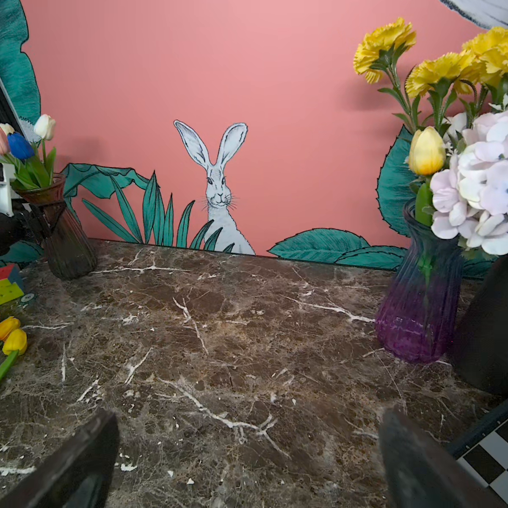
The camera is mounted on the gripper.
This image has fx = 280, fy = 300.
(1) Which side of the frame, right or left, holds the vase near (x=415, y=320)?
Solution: Right
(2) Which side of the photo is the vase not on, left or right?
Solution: Left
